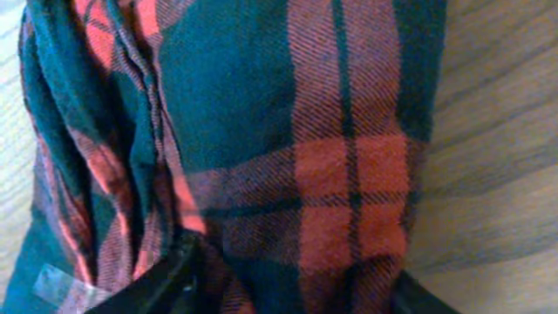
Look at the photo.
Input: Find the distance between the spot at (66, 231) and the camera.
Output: I'd say 11 cm.
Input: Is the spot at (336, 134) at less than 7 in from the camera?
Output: yes
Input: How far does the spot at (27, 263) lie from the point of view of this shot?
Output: Estimated at 12 cm.
